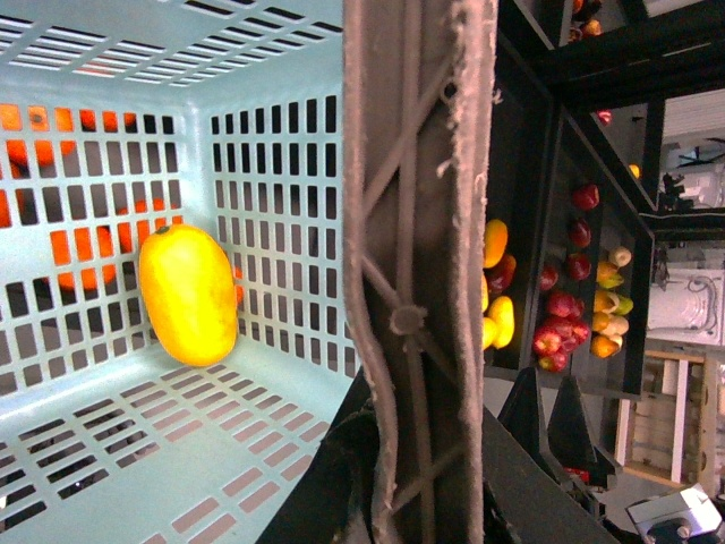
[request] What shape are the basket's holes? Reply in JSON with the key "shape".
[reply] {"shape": "rectangular"}
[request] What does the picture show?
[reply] A gripper camera looks past a dark, worn central part at a pale plastic basket holding a yellow fruit, with more colourful fruit in dark trays or shelves beyond.
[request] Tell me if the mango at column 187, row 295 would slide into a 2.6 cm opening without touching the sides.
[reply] No
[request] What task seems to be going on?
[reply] Moving fruit with a basket
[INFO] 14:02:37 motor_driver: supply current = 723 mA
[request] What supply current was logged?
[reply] The logged supply current was 723 mA.
